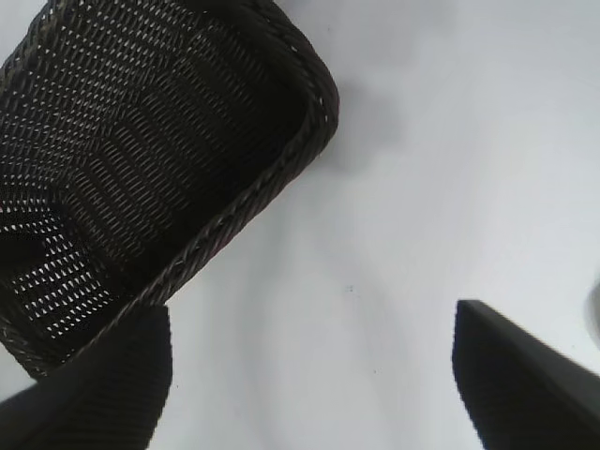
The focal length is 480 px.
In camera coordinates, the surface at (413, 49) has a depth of 32 cm.
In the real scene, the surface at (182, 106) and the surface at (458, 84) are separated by 19 cm, point to point.
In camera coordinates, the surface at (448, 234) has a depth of 31 cm.
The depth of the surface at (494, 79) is 30 cm.
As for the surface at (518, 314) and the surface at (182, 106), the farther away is the surface at (182, 106).
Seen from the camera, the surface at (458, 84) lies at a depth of 31 cm.
